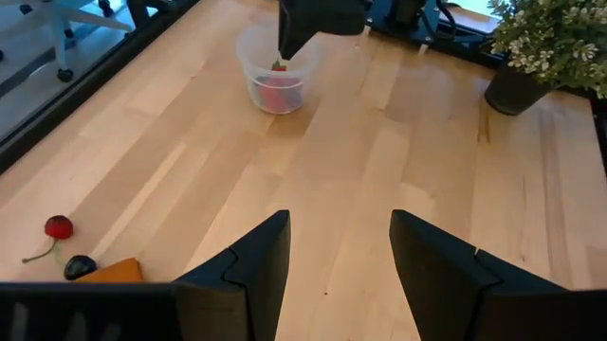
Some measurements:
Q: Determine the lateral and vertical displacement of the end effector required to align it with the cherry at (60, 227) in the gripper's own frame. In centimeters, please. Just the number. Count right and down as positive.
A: (-26, 10)
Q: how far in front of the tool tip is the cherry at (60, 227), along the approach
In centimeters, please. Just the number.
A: 17
